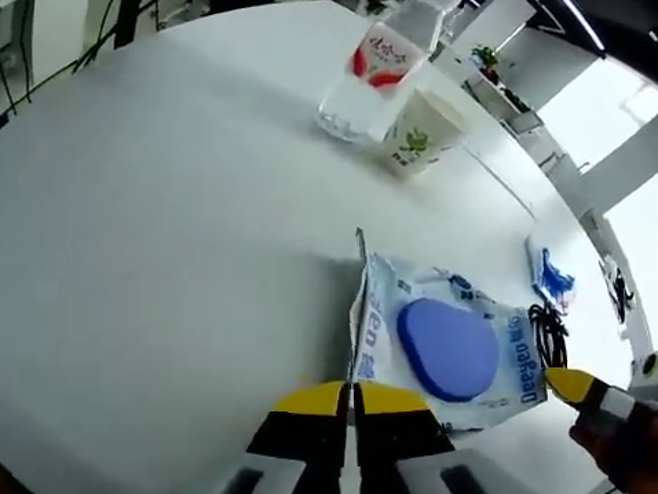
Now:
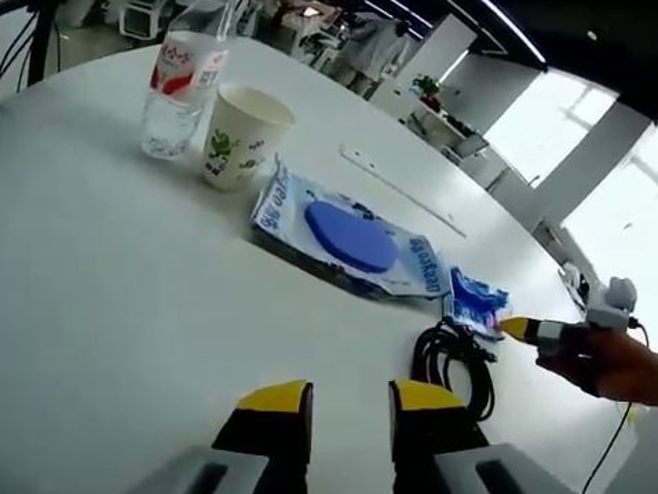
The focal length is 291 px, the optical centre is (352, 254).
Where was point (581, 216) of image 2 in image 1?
[624, 211]
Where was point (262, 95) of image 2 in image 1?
[439, 98]
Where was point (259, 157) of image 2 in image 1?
[441, 156]
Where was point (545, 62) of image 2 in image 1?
[604, 49]
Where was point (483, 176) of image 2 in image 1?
[536, 152]
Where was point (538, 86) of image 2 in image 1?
[595, 72]
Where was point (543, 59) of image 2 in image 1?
[601, 46]
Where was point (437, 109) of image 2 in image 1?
[495, 81]
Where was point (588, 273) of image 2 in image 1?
[624, 268]
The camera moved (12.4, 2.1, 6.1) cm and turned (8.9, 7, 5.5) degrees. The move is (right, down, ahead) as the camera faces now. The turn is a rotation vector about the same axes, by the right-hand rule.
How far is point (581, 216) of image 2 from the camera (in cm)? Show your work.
Same point in image 1: (624, 211)
Lens distortion: too large to triangulate
Estimated depth ≈ 214.9 cm
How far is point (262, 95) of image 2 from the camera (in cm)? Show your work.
Same point in image 1: (439, 98)
Lens distortion: too large to triangulate
Estimated depth ≈ 22.8 cm
